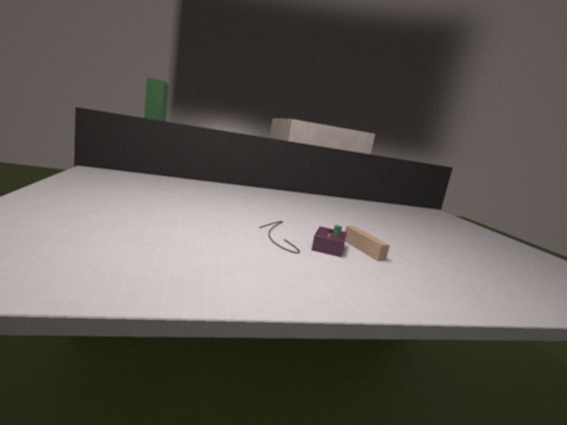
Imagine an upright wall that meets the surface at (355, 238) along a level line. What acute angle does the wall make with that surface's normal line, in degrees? about 90°
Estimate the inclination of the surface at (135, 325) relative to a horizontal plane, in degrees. about 90°
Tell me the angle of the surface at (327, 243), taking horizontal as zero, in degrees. about 89°
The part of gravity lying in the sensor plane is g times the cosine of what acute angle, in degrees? about 13°
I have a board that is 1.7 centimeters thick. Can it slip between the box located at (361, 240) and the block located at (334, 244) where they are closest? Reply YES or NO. YES
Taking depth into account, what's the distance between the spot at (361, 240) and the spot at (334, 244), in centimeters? about 11.0 centimeters
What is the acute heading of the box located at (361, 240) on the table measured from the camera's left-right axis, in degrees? about 65°
